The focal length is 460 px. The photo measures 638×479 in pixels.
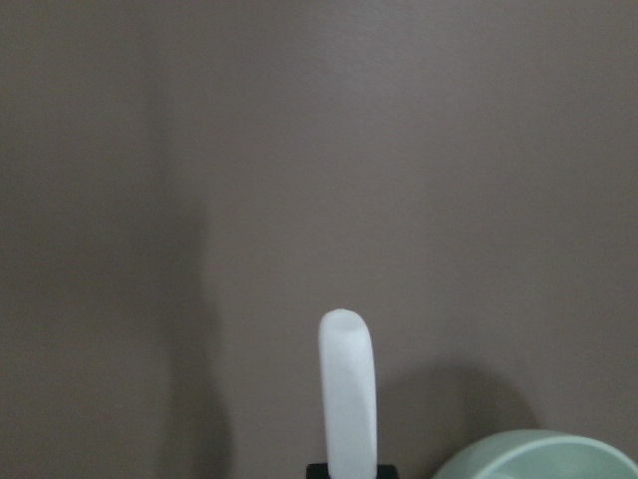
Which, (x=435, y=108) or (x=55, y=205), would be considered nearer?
(x=55, y=205)

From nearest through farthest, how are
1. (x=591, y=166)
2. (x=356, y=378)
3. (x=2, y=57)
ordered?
(x=356, y=378) → (x=2, y=57) → (x=591, y=166)

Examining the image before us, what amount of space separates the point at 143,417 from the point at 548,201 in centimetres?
25.7

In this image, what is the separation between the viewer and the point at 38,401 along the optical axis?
0.701 ft

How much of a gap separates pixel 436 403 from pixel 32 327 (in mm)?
210

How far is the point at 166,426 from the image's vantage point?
0.226 m

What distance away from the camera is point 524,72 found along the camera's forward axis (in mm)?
282

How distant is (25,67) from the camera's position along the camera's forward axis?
0.712 ft

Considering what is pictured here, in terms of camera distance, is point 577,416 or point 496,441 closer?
point 496,441

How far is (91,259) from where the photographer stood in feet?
0.725

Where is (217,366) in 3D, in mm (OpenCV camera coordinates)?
(-51, 63, 233)

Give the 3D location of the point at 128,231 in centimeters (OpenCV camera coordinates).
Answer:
(-9.3, -0.5, 22.5)

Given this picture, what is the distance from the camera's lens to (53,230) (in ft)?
0.714

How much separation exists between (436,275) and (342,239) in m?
0.059

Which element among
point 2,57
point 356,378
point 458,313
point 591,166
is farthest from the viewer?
point 591,166

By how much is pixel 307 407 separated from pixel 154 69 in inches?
7.44

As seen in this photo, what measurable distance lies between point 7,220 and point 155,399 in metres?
0.109

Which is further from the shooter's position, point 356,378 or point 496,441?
point 496,441

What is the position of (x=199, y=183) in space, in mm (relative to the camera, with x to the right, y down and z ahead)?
(-60, -30, 234)

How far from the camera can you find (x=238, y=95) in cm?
24.0

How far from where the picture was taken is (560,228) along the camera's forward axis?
0.931 ft

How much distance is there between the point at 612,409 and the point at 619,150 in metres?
0.164

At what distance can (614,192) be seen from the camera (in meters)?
0.295
